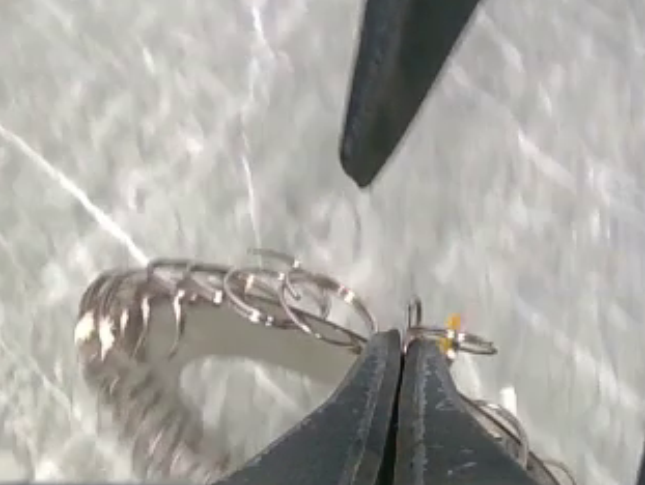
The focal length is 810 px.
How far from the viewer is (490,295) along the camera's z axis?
0.438m

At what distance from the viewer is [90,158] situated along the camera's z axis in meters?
0.488

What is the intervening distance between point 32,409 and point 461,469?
35.8 cm

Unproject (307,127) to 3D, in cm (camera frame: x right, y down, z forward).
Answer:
(-0.7, -7.0, 50.2)

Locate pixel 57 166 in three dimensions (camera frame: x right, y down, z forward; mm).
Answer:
(-147, -42, 484)

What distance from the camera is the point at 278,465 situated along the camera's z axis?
8.9cm

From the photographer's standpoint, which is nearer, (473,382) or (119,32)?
(473,382)

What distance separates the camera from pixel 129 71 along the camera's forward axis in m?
0.525

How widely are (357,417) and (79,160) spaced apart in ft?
1.360

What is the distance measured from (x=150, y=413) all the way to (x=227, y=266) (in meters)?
0.088

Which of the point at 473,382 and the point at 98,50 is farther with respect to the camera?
the point at 98,50

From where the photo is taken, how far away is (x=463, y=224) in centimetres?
46.3

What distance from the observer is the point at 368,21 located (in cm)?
14.7

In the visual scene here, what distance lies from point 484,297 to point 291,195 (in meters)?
0.125

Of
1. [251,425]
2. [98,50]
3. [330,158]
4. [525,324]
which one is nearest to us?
[251,425]

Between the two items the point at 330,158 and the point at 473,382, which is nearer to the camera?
the point at 473,382

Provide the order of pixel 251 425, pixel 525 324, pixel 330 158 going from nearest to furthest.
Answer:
pixel 251 425, pixel 525 324, pixel 330 158

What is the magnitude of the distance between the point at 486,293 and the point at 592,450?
101 mm

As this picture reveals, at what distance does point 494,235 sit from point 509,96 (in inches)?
4.33

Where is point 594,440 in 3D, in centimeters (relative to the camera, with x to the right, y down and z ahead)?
(13.6, 10.0, 39.1)

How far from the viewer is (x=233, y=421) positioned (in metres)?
0.400

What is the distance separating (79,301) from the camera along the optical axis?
437 mm

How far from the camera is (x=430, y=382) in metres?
0.117
